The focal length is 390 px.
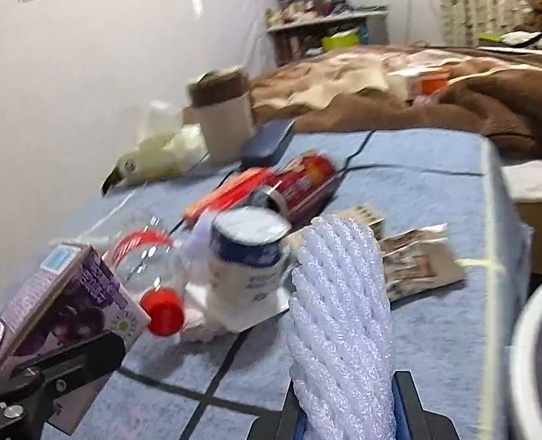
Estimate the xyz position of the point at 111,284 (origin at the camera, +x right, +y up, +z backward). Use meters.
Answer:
(-0.070, -0.025, -0.158)

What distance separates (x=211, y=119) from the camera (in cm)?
54.5

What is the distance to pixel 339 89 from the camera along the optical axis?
3.019ft

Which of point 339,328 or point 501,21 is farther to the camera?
point 501,21

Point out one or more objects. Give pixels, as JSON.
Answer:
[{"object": "white bin", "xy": [537, 374]}, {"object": "white foam net sleeve", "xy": [346, 348]}]

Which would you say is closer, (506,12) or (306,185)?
(306,185)

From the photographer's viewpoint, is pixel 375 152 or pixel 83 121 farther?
pixel 83 121

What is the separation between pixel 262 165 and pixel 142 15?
1584 millimetres

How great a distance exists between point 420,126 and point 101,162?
1.35m

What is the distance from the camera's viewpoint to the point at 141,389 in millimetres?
237

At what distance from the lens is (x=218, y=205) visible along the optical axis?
40.6cm

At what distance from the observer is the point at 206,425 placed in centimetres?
19.8

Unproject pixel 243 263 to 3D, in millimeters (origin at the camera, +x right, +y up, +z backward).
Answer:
(-17, -26, -238)

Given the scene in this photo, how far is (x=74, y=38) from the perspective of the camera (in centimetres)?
134.7

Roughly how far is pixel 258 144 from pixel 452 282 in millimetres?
364

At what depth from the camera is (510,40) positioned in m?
1.85

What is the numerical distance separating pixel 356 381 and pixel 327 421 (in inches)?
0.57

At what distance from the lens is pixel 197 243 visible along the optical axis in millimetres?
278
